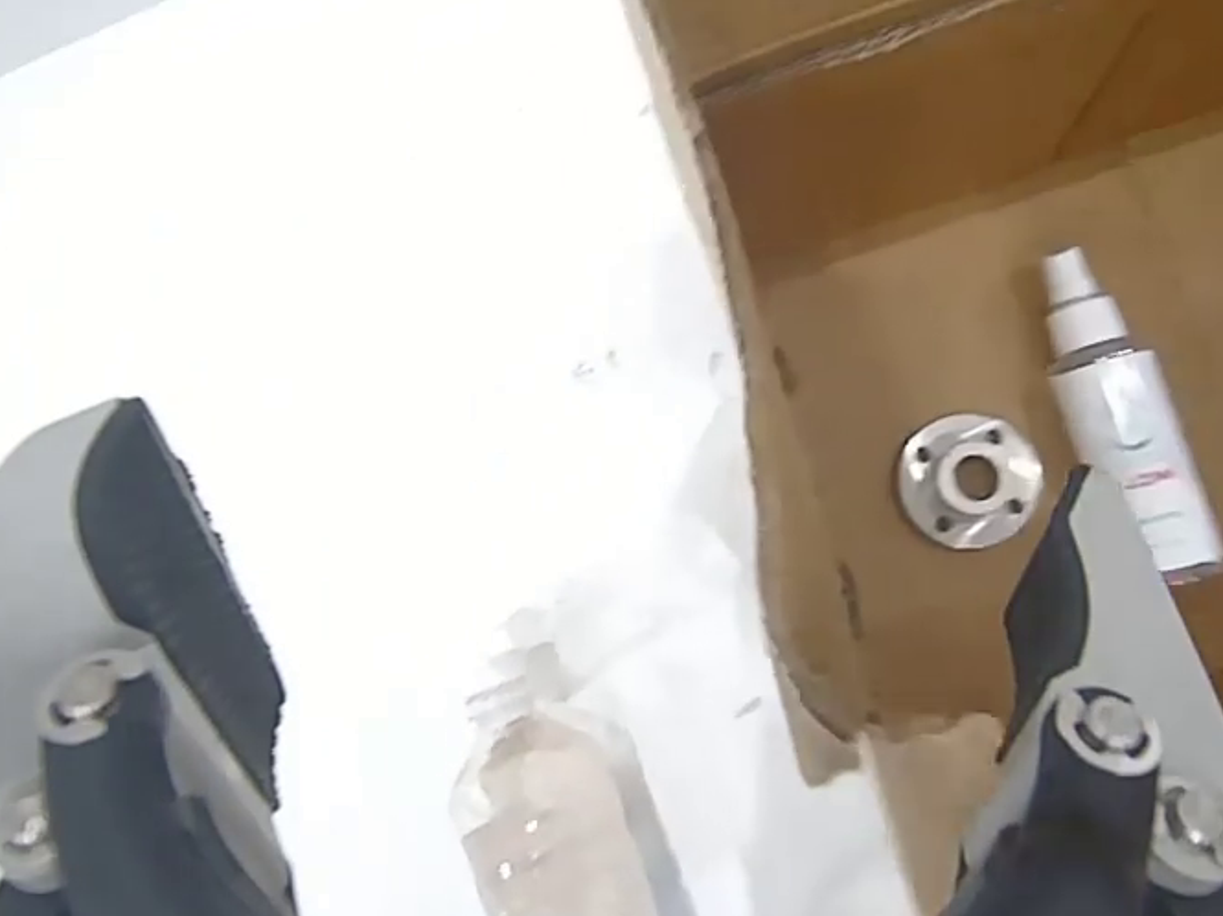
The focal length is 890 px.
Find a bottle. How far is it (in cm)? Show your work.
Location: (1106, 385)
Edge pixels: (1059, 250), (1181, 582)
Size in the image = √((1181 − 1059)² + (582 − 250)²) = 354 px
Physical size ≈ 14.2 cm
Depth = focal length × physical size / size in the image = 890 × 14.2 / 354 = 35.7 cm
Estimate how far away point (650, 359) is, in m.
0.41
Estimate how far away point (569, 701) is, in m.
0.39
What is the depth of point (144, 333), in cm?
46.0
